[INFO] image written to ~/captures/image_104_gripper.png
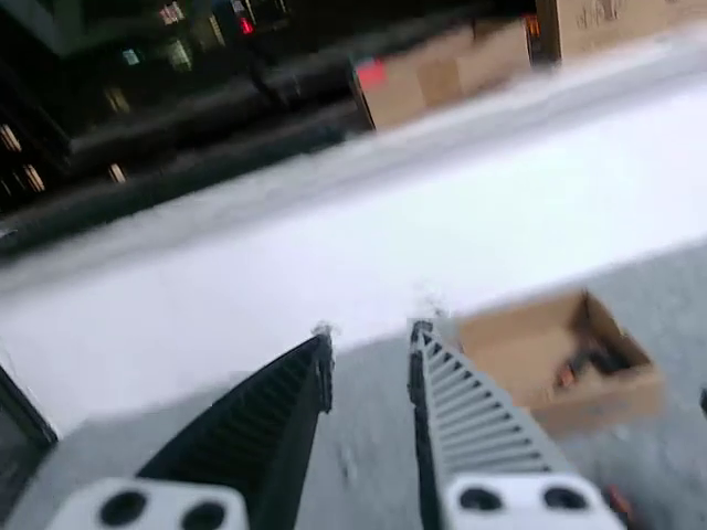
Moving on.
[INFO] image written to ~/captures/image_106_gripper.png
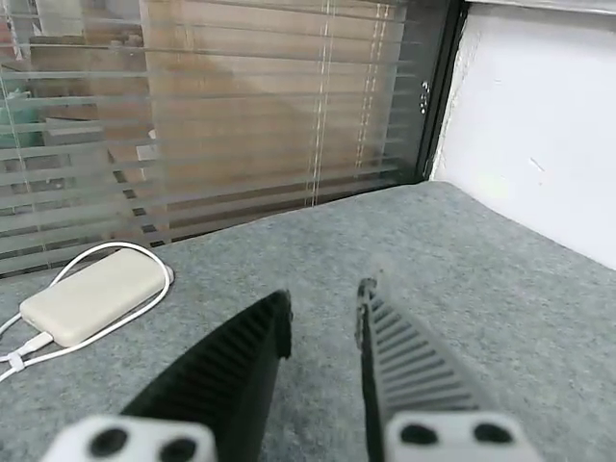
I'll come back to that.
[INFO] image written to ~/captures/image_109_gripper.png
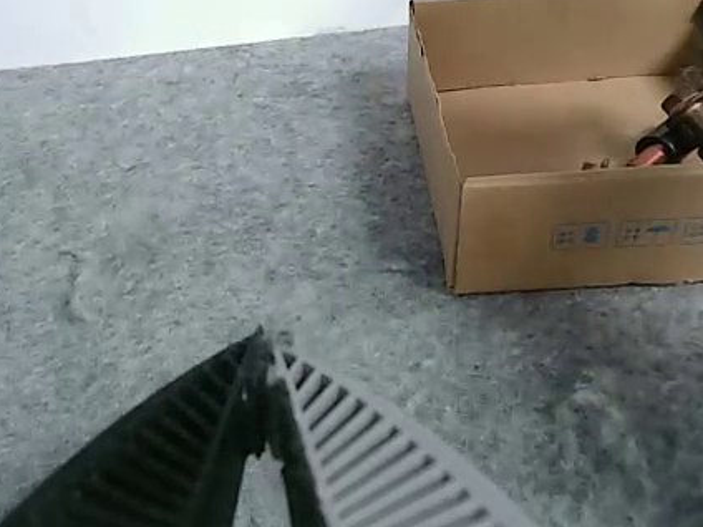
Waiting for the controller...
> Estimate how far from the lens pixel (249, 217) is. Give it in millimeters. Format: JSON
{"estimate_mm": 321}
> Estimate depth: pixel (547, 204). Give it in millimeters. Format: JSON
{"estimate_mm": 251}
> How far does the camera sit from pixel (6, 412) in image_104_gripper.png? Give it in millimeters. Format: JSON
{"estimate_mm": 612}
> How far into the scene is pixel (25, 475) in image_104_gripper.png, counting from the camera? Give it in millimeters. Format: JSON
{"estimate_mm": 611}
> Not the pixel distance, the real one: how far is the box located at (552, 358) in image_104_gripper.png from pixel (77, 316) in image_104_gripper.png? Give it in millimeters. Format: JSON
{"estimate_mm": 540}
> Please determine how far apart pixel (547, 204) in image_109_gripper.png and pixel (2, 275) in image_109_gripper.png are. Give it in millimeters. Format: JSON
{"estimate_mm": 215}
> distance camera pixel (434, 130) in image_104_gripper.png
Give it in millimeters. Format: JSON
{"estimate_mm": 524}
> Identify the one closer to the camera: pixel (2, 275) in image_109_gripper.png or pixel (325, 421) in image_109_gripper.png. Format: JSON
{"estimate": "pixel (325, 421) in image_109_gripper.png"}
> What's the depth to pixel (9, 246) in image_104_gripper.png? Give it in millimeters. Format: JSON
{"estimate_mm": 531}
